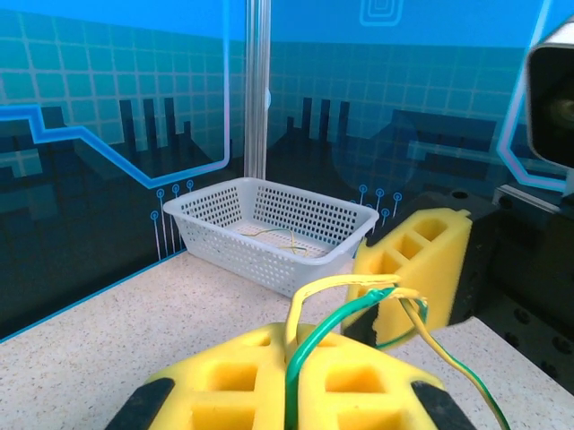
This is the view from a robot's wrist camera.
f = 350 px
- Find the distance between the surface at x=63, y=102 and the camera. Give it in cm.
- 47.4 cm.
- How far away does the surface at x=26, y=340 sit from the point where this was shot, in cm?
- 46.1 cm.
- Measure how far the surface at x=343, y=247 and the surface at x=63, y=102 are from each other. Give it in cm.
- 44.8 cm.
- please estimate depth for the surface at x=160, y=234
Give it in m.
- 0.677 m.
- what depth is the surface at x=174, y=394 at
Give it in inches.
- 2.3 in.
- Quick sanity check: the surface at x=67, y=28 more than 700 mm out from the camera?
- No.
